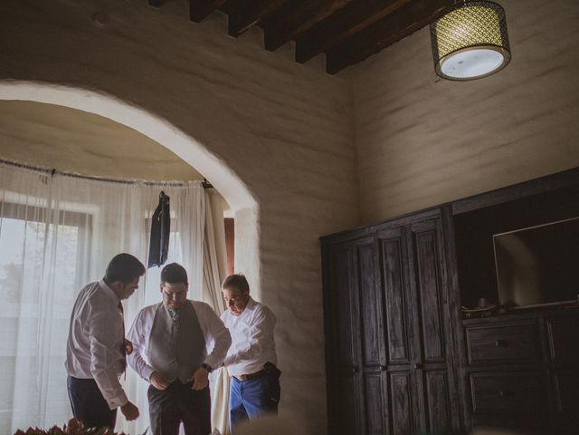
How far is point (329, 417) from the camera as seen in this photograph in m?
5.23

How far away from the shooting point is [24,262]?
488 centimetres

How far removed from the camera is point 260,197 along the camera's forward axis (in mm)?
5285

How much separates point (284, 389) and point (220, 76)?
2.86 m

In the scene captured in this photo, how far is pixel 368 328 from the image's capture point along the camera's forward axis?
499 centimetres

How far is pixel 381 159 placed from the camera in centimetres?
595

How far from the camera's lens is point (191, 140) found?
4.99 m

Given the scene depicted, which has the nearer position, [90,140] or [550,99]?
[550,99]

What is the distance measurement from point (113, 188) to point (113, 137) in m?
0.56

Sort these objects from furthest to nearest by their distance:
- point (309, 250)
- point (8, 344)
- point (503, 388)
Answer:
point (309, 250) → point (8, 344) → point (503, 388)

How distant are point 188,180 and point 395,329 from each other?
2588 mm

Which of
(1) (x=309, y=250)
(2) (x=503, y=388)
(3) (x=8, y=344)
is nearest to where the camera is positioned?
(2) (x=503, y=388)

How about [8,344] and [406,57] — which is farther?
[406,57]

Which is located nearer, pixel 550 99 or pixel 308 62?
pixel 550 99

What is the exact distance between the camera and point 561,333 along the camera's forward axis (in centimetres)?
367

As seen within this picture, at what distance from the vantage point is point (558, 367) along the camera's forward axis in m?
3.66

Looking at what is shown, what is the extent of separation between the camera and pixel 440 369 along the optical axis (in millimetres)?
4391

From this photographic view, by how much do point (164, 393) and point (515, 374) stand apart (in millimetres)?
2320

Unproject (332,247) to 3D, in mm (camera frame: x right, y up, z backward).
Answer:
(406, -286, -5504)

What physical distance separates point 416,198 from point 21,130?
11.9 feet

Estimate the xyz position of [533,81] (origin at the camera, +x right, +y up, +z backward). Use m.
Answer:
(1.99, 1.11, -4.74)

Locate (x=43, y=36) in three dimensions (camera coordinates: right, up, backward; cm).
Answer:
(-181, 133, -430)

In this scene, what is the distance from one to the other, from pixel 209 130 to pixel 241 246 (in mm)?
1094
